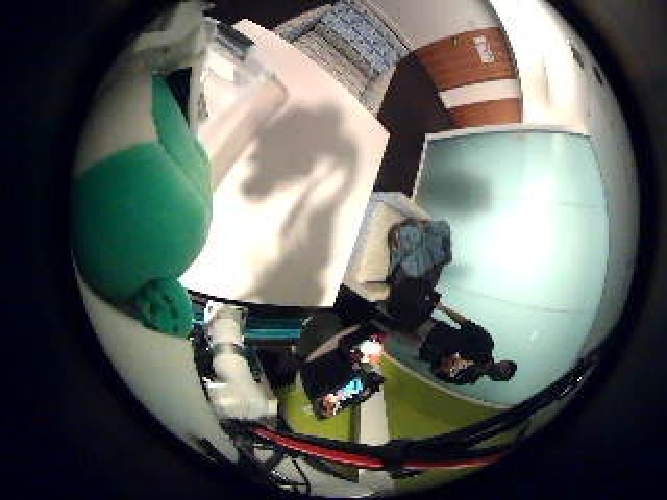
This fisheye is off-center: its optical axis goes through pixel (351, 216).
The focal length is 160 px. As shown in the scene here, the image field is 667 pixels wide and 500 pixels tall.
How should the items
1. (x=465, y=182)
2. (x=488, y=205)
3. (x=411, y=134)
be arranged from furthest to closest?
(x=411, y=134)
(x=465, y=182)
(x=488, y=205)

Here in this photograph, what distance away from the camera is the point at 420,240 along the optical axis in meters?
1.37

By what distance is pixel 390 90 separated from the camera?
6.349 ft

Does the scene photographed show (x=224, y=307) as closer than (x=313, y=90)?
Yes

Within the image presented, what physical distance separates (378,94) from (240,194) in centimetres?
104.1

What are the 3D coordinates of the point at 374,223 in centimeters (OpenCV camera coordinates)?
(14.9, 8.0, 116.2)

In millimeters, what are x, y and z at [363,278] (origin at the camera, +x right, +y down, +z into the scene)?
(72, 496, 1140)

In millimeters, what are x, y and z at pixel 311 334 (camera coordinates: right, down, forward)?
(-436, 1239, 1313)

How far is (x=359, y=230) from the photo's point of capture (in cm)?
124.8

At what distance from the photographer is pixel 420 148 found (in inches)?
98.68

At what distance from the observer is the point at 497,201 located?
4.856 feet

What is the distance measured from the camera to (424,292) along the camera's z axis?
42.45 inches

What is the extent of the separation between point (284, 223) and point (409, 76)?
3478 mm

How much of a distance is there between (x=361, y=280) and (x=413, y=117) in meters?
2.65

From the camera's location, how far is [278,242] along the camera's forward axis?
42.4 cm

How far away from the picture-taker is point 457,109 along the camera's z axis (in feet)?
10.91

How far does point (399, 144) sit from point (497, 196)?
149.3 centimetres

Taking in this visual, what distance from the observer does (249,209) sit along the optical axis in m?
0.36

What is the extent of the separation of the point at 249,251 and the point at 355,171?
0.45m

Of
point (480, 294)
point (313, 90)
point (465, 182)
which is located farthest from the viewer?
point (465, 182)

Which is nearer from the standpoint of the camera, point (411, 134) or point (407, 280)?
point (407, 280)

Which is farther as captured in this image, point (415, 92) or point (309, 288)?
point (415, 92)

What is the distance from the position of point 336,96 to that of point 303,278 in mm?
655
